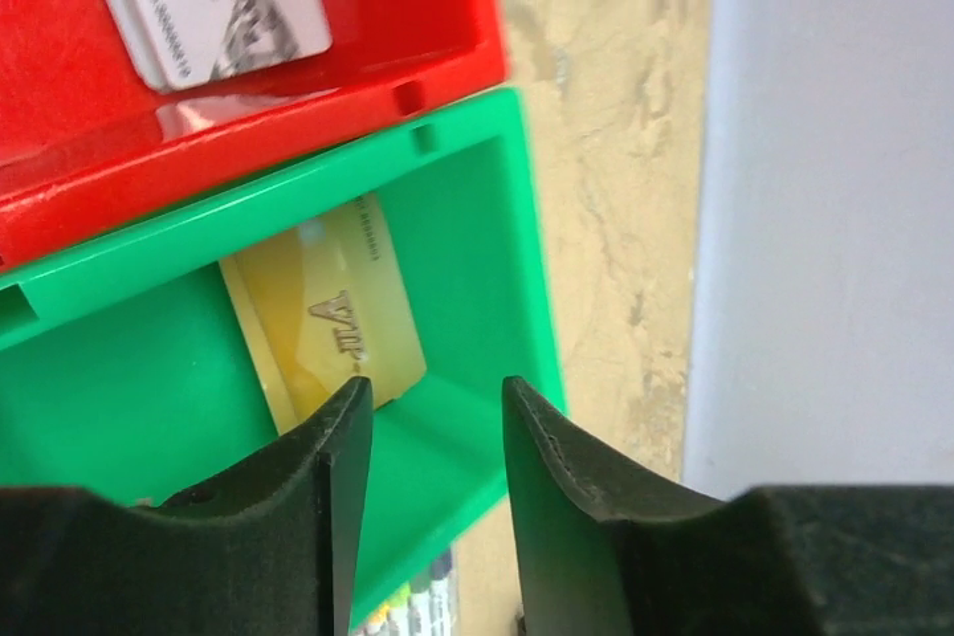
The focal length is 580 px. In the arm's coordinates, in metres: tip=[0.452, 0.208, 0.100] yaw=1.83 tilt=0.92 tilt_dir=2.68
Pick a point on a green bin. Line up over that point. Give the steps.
Green bin: at (62, 376)
Spot straight below the gripper: (308, 334)
Gap right in the image ≈ -0.072 m
Gap up in the image ≈ -0.003 m
Image right, in the arm's axes = (cos(yaw), sin(yaw)) = (cos(1.83), sin(1.83)) = (-0.256, 0.967)
Image up, in the arm's axes = (-sin(yaw), cos(yaw)) = (-0.967, -0.256)
Move = gap right × image right + gap up × image up = -0.072 × (-0.256, 0.967) + (-0.003) × (-0.967, -0.256) = (0.021, -0.069) m
Target = tip + move = (0.452, 0.208) + (0.021, -0.069) = (0.473, 0.139) m
Length of the move = √(0.021² + (-0.069)²) = 0.072 m
Lined up to begin with (within 0.02 m)? 0.072 ≥ 0.02, so no
